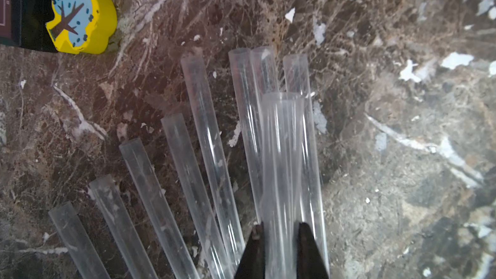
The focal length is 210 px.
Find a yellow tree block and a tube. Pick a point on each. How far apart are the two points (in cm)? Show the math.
Yellow tree block: at (82, 28), depth ≈ 16.3 cm
Tube: at (63, 215), depth ≈ 20.2 cm
Difference in the image plane ≈ 16.1 cm
Depth difference = 20.2 - 16.3 = 3.9 cm
Total distance = √(difference in the image plane² + depth difference²) = √(16.1² + 3.9²) = 16.6 cm
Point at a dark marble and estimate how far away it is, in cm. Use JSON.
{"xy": [428, 243], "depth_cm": 13.1}
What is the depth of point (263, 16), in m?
0.145
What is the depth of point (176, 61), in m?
0.163
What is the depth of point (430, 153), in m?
0.127
